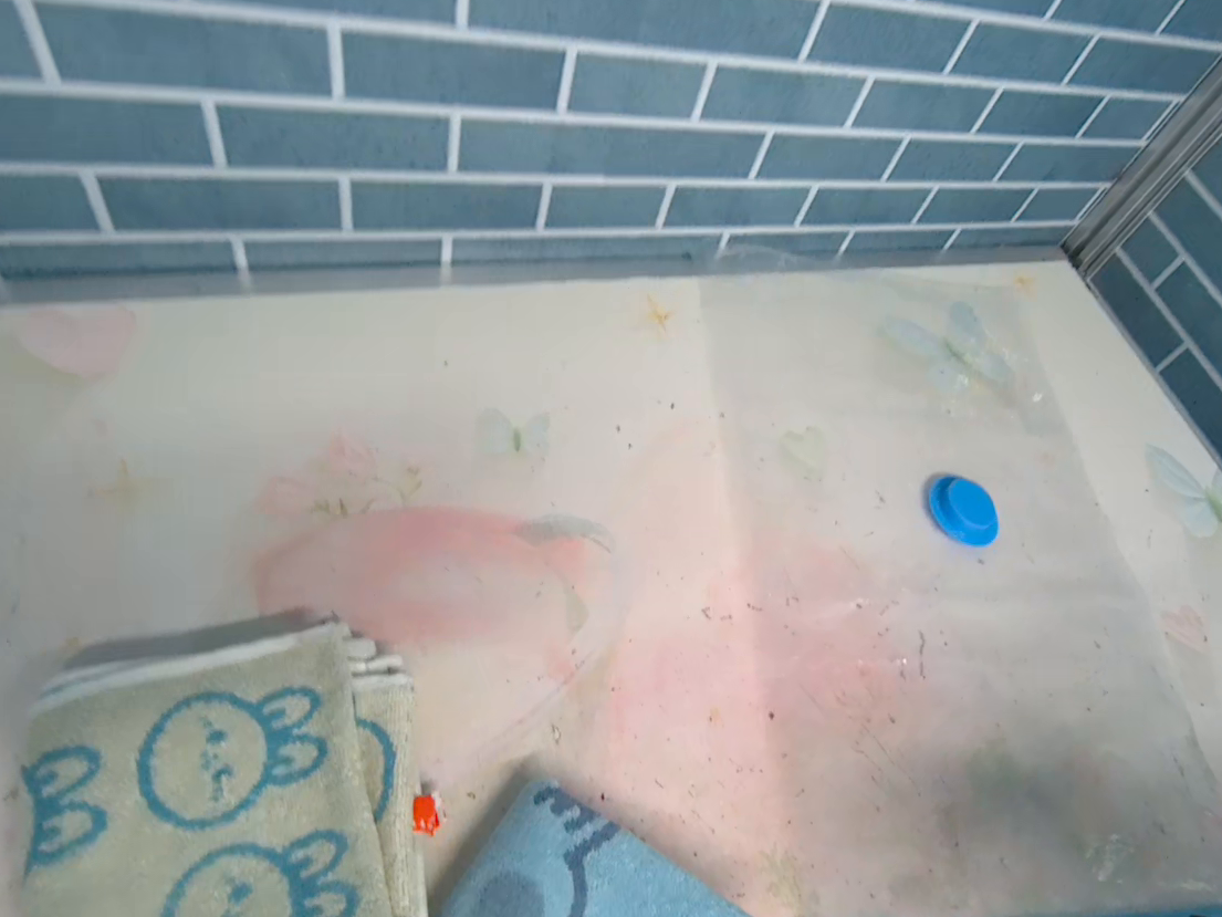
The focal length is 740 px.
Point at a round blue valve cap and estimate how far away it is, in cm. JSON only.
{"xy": [960, 504], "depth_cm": 50.1}
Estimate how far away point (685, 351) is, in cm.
50.8
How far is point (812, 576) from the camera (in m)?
0.45
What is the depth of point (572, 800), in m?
0.32
